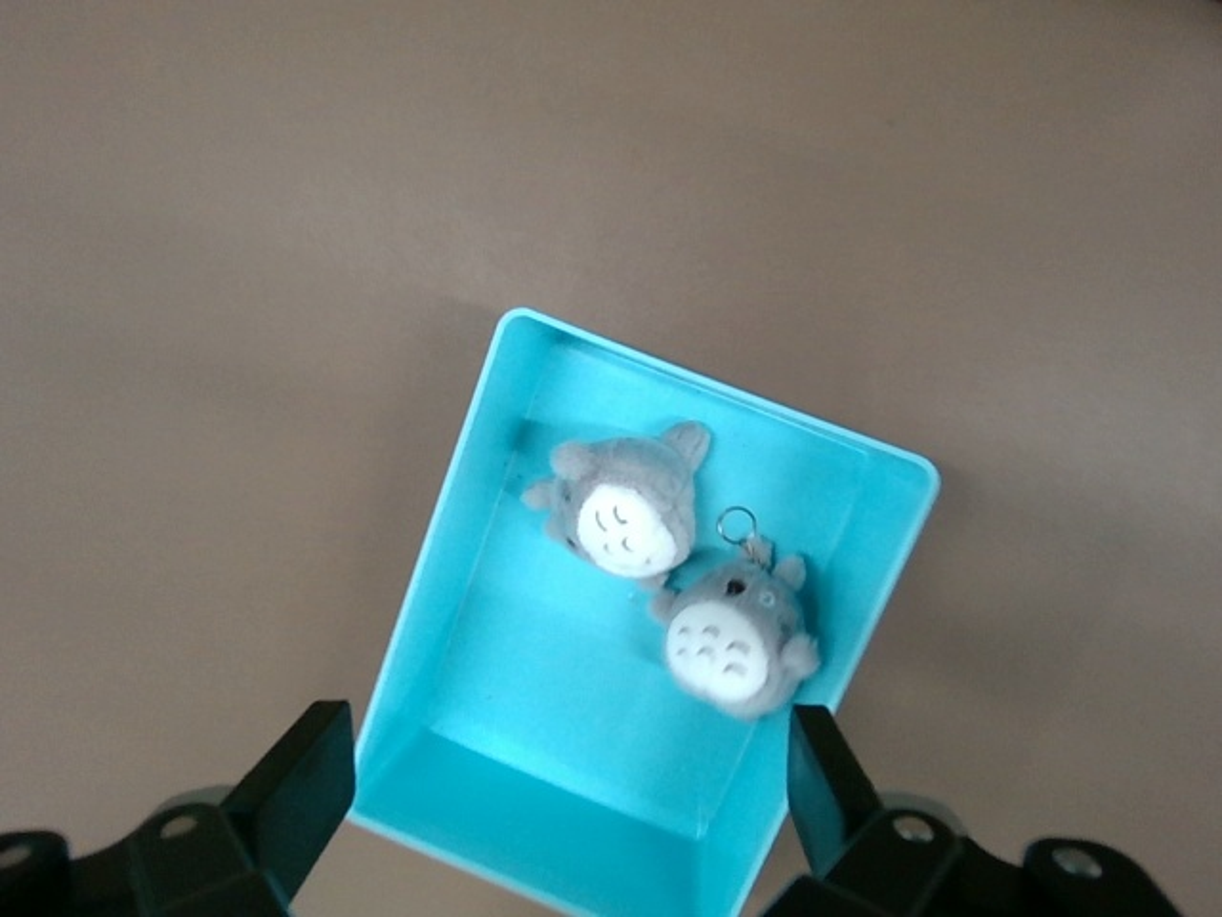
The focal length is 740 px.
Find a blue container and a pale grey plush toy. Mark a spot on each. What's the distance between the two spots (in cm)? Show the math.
Blue container: at (531, 753), depth ≈ 53.3 cm
Pale grey plush toy: at (617, 497), depth ≈ 42.0 cm
Offset across the image ≈ 19.9 cm
Depth offset = 53.3 - 42.0 = 11.3 cm
Distance = sqrt(offset across the image^2 + depth offset^2) = sqrt(19.9^2 + 11.3^2) = 22.9 cm
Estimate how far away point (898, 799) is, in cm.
50.8
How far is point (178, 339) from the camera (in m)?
0.52
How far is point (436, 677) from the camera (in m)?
0.53
